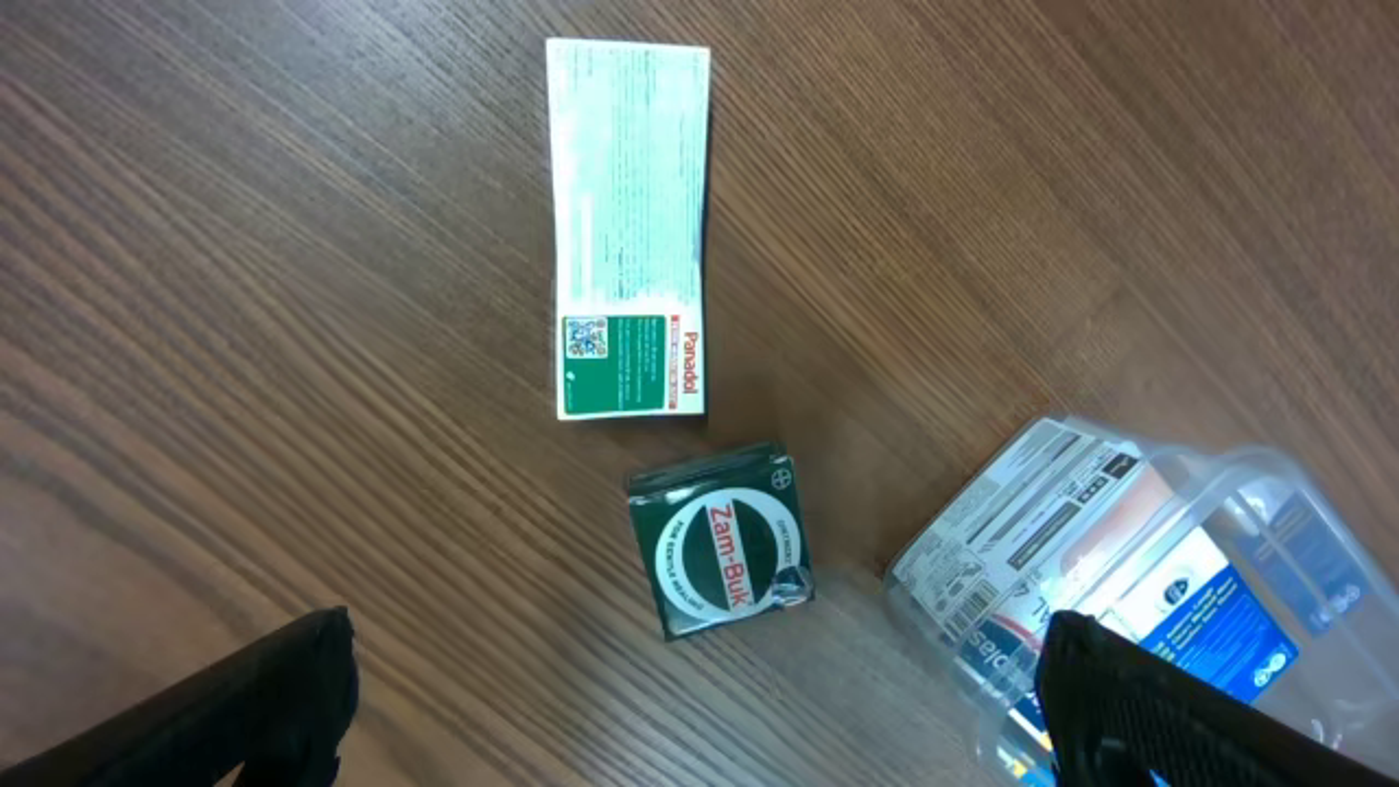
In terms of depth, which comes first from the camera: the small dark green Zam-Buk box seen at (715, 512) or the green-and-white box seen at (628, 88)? green-and-white box
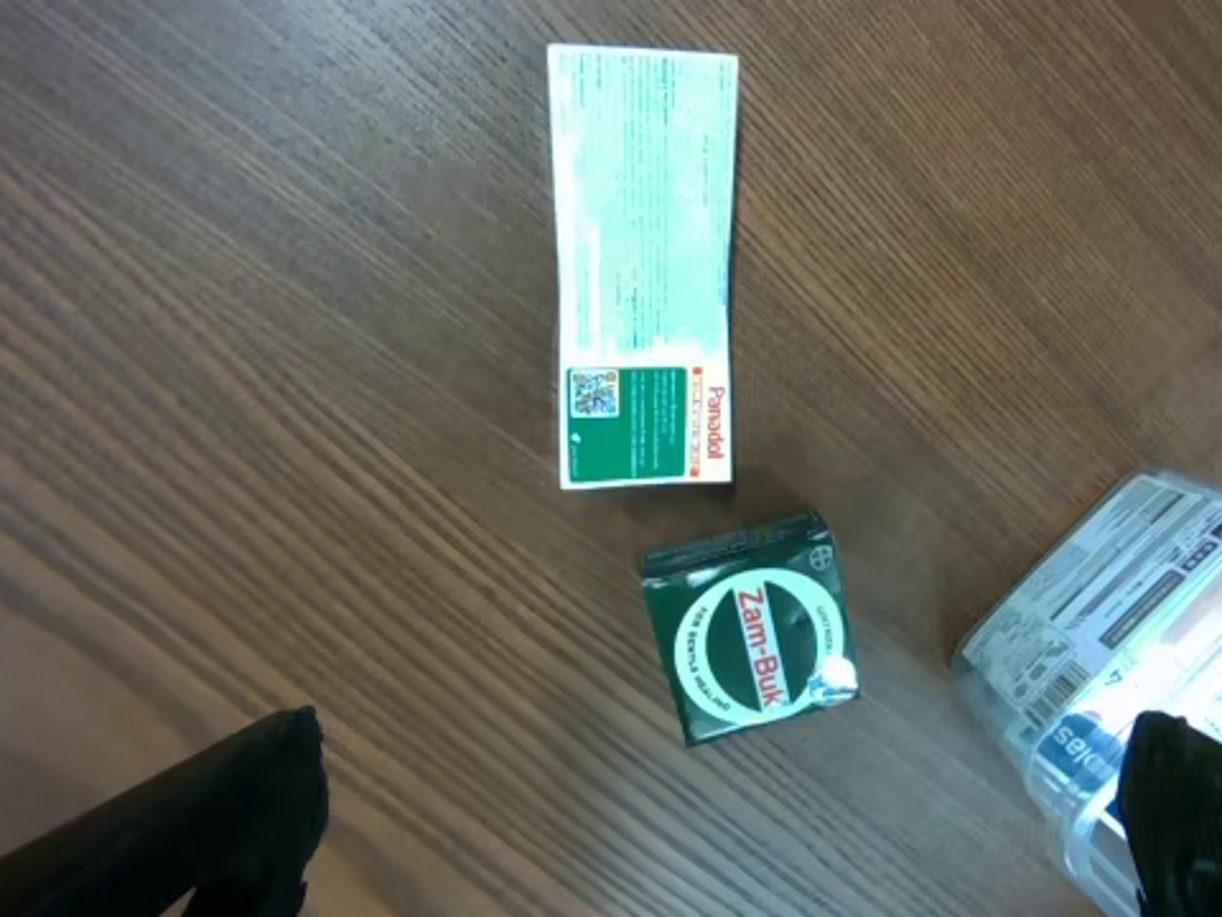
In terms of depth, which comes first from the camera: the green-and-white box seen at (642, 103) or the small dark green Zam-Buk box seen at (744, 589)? green-and-white box
